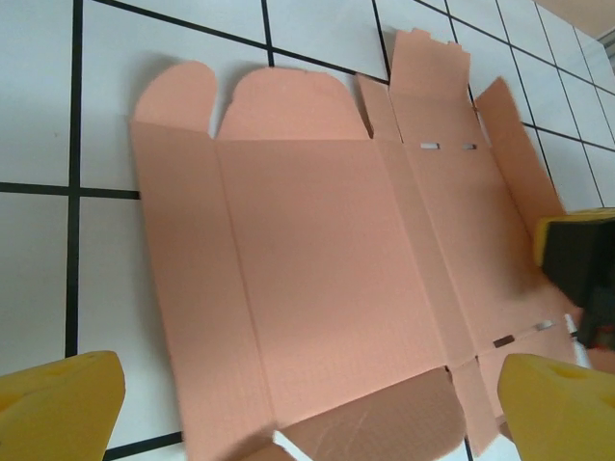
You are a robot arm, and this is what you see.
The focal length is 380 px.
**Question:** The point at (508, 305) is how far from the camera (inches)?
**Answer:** The depth is 10.8in.

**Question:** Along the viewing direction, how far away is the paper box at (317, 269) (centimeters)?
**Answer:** About 20.3cm.

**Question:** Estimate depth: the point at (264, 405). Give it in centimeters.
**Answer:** 16.8cm, roughly.

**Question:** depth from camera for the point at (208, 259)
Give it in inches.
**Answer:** That's 6.9in.

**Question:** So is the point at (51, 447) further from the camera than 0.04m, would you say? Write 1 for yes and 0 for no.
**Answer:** 1

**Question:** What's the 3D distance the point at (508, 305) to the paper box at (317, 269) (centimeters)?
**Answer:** 16.1cm or so.

